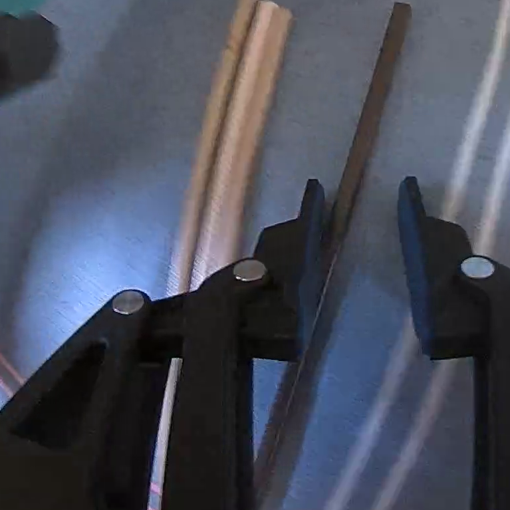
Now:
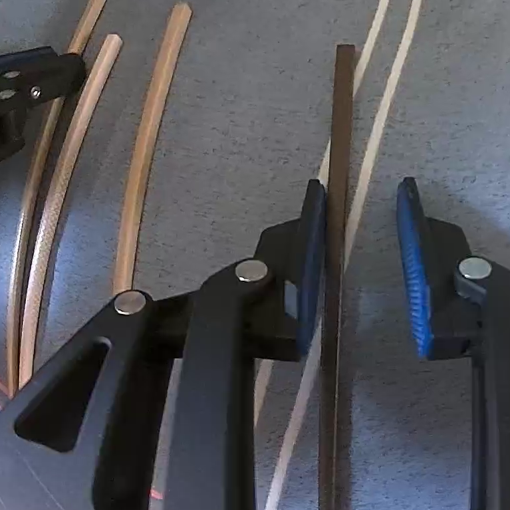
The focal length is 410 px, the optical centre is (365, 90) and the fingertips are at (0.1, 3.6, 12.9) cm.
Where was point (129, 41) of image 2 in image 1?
[220, 43]
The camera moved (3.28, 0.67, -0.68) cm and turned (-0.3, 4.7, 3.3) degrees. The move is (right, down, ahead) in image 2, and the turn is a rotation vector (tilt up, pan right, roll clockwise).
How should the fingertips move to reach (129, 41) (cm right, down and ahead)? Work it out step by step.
In image 1: (220, 43)
Lens distortion: too large to triangulate
Depth by eye ≈ 16.7 cm
Right of the camera ≈ -11.0 cm
Down from the camera ≈ -2.3 cm
From the fingertips = (right, down, depth) - fingertips = (-11.0, -2.3, 16.7) - (0.1, 3.6, 12.9) = (-11.1, -5.9, 3.8) cm
If I closed now, would that point be between the fingertips? no
